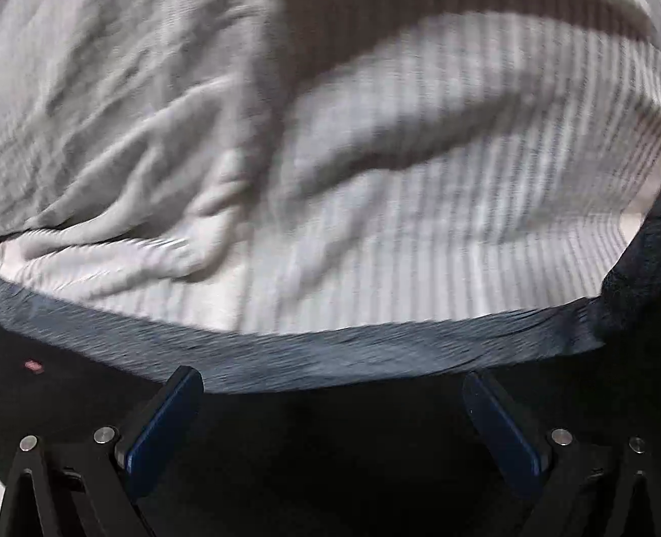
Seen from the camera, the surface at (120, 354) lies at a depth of 7.5 inches.
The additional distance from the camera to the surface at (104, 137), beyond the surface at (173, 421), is 4.0 inches.
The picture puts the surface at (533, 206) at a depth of 8.4 inches.
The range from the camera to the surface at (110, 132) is 7.2 inches.
